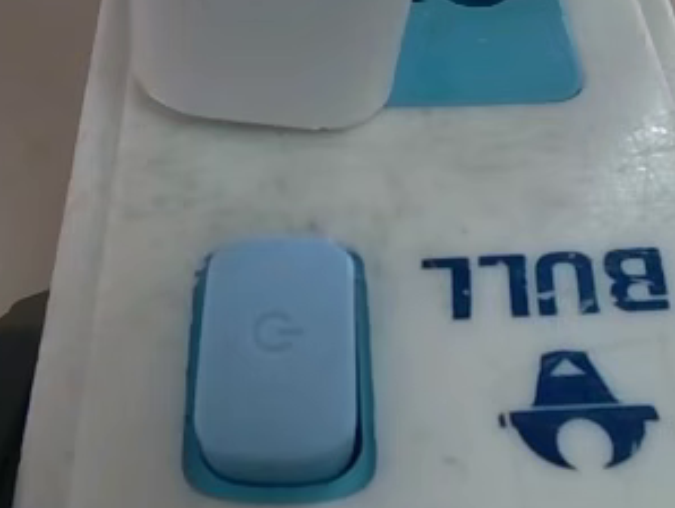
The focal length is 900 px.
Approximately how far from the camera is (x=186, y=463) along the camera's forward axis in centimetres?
6.3

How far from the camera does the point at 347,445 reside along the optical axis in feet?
0.202

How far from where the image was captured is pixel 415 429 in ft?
0.212

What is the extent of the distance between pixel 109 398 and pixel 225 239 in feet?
0.053

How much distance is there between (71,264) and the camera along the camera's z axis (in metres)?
0.073

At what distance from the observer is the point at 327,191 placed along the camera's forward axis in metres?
0.076

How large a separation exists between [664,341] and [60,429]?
0.045 m

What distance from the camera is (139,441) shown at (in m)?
0.064

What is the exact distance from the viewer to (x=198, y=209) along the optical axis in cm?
7.5

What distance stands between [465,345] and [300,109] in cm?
2.6

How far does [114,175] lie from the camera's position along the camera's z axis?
7.8cm

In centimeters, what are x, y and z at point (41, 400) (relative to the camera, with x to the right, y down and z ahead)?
(-2.2, 1.1, 6.5)

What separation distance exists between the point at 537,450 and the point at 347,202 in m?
0.025

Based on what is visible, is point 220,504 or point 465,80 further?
point 465,80

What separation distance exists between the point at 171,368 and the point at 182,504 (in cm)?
1.0

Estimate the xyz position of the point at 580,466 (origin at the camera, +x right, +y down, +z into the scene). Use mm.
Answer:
(17, 15, 63)

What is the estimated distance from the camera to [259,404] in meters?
0.062

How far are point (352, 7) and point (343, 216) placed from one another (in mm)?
17

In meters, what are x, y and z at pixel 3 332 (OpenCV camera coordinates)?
(-0.032, 0.008, 0.084)
